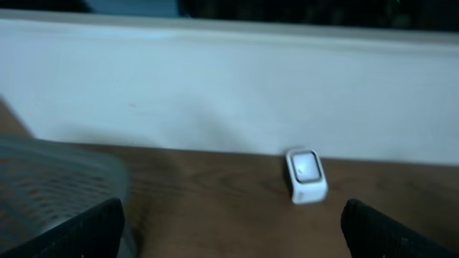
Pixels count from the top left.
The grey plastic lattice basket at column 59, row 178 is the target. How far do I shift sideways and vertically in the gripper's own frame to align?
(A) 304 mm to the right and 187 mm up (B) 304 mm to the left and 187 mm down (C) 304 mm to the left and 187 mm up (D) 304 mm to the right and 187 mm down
B
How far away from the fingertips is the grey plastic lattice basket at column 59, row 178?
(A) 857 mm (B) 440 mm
B
